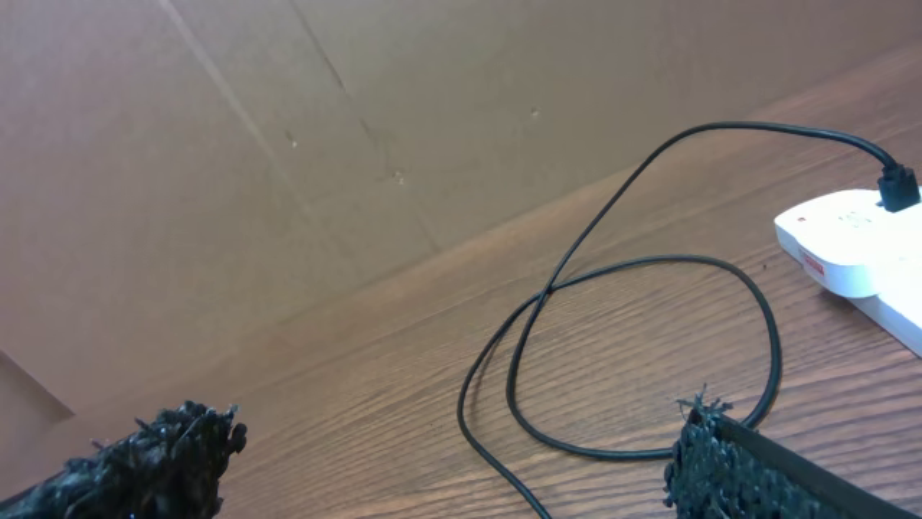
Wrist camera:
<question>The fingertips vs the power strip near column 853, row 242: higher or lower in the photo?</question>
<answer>lower</answer>
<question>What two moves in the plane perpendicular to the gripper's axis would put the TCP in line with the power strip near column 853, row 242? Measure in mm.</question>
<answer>right by 214 millimeters; down by 26 millimeters</answer>
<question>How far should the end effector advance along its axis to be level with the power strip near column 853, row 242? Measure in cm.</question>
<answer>16.1 centimeters</answer>
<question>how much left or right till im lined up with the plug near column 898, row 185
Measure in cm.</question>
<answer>right by 22.4 centimeters</answer>
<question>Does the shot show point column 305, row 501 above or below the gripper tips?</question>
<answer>below</answer>
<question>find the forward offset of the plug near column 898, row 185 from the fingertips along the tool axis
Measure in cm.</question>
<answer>16.0 centimeters</answer>
